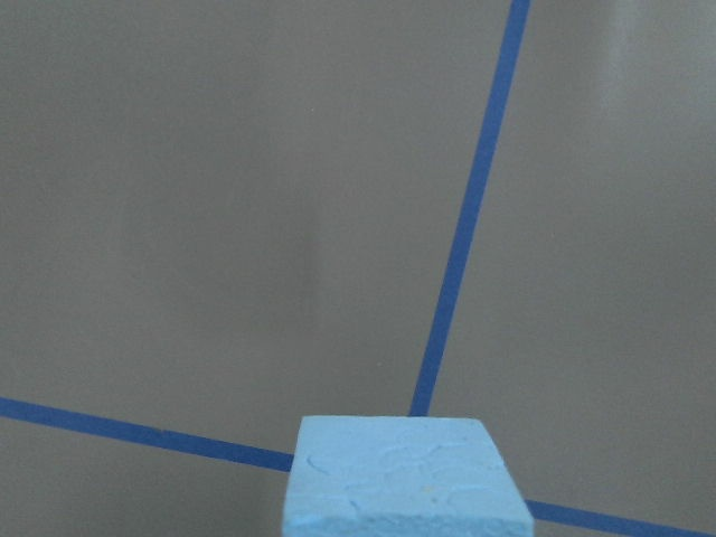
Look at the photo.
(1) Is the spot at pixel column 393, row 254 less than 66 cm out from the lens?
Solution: Yes.
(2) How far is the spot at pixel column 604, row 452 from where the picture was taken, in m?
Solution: Roughly 0.297 m.
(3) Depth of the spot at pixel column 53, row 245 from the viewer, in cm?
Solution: Roughly 26.6 cm.
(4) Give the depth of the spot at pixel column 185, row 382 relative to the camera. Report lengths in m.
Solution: Roughly 0.275 m.
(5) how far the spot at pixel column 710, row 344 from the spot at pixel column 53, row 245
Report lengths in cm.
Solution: Roughly 36.6 cm.
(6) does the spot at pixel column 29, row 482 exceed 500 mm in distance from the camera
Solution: No.
